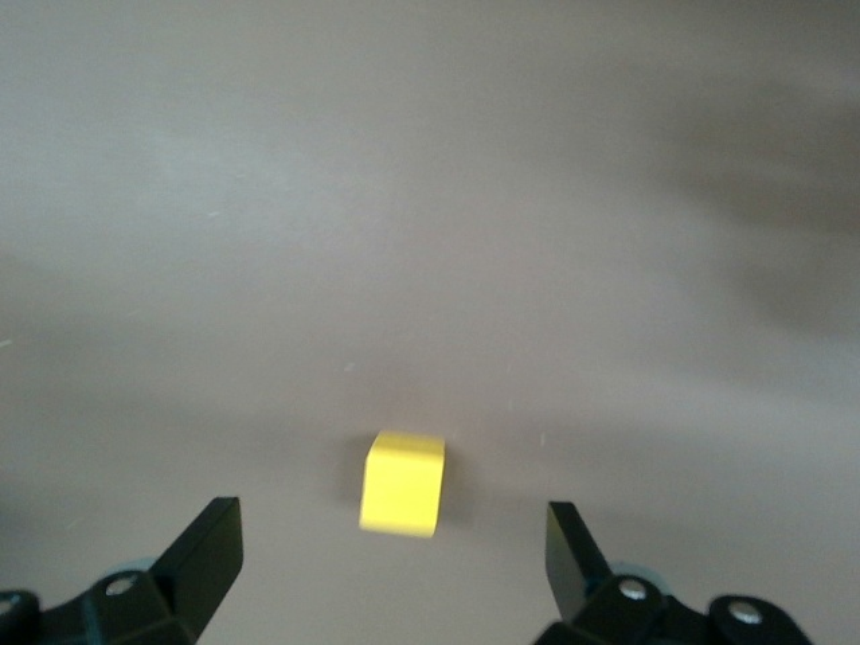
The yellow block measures 4.8cm across.
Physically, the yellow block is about 6.7cm in length.
